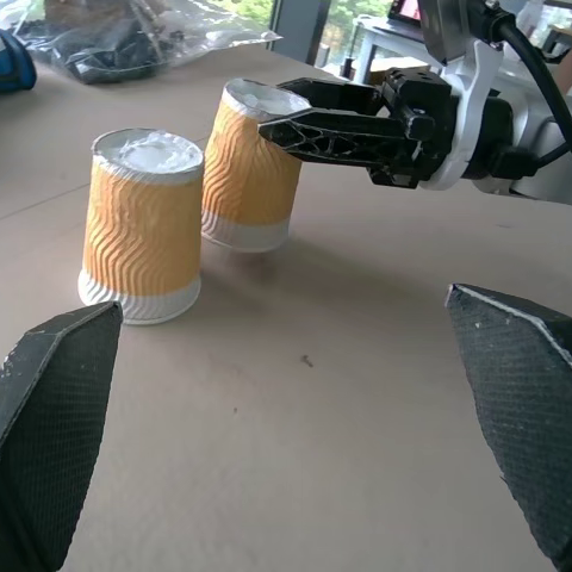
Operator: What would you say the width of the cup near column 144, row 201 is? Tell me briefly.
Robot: 5.6 cm or so.
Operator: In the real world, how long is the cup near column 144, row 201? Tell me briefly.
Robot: Estimated 10.0 cm.
